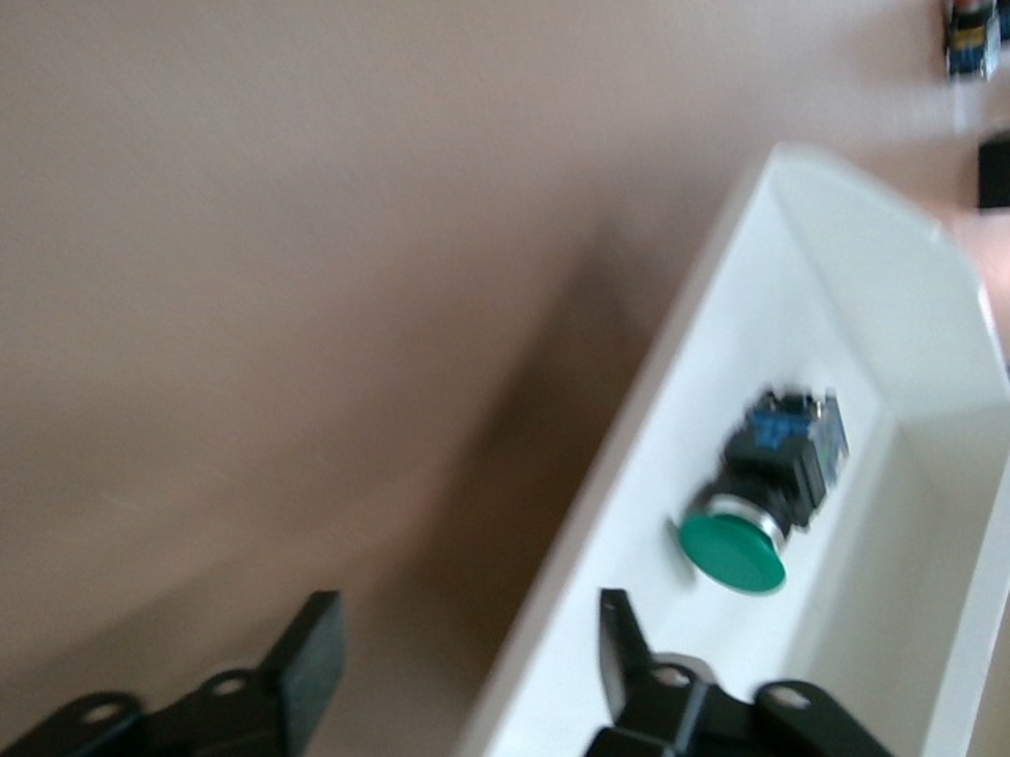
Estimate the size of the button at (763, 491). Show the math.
Actual span ~ 9.1 cm
Edges: (716, 581), (814, 396)
Span in pixels = sqrt((814 - 716)**2 + (581 - 396)**2) = 209 px
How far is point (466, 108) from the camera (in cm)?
24.2
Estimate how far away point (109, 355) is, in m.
0.177
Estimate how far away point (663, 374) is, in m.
0.221
